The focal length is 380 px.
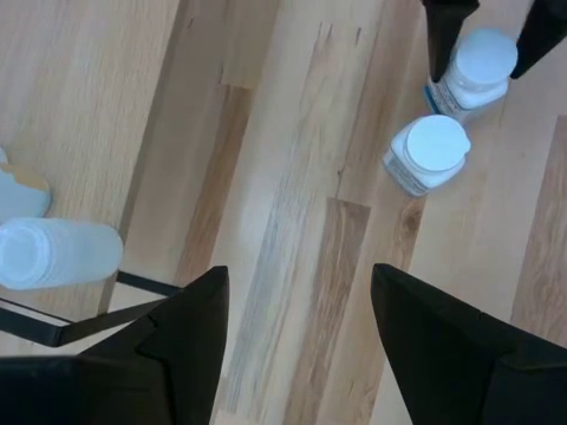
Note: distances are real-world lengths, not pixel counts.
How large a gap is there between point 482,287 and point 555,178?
0.111 metres

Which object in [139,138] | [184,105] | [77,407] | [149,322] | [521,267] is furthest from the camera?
[184,105]

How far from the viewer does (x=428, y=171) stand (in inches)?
10.62

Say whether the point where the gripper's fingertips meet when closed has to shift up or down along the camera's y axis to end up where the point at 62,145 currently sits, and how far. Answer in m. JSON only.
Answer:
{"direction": "up", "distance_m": 0.061}

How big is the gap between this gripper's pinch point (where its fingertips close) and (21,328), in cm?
16.5

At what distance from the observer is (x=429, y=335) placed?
7.7 cm

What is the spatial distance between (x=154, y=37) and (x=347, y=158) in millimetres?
197

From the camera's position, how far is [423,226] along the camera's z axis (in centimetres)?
34.4

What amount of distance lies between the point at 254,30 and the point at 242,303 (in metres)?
0.268

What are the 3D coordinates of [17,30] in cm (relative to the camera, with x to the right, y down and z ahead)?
(-17.2, -11.8, 23.7)

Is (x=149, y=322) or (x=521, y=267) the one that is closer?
(x=149, y=322)

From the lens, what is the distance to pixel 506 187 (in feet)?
1.112

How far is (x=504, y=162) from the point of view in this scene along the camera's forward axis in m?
0.341

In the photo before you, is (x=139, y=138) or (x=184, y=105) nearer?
(x=139, y=138)

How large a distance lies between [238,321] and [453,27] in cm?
28.7

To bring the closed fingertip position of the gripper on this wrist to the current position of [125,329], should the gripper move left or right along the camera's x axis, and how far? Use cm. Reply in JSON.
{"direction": "left", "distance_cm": 3.3}

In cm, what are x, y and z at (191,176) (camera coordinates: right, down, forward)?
(-9.1, -3.5, 37.3)

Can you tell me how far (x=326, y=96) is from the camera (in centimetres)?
36.5

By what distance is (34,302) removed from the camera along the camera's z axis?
8.53 inches

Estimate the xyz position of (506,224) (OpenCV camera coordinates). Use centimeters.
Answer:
(19.1, 1.1, 33.6)

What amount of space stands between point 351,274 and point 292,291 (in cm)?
5.6

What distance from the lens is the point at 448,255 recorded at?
13.36 inches

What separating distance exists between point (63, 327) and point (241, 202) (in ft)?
0.663

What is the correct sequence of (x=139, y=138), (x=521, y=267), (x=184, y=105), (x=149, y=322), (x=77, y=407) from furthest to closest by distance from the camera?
1. (x=184, y=105)
2. (x=521, y=267)
3. (x=139, y=138)
4. (x=149, y=322)
5. (x=77, y=407)

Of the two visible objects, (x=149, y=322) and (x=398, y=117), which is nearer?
(x=149, y=322)

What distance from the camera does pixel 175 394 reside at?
61 mm

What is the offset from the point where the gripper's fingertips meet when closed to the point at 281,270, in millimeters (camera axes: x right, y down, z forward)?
(-7, 34, 245)
